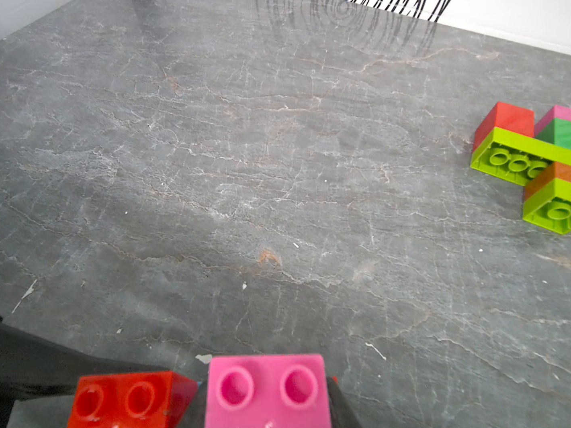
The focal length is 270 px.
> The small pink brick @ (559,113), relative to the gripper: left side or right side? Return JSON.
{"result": "right"}
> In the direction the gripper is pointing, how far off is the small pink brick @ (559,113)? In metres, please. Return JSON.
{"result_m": 0.213}
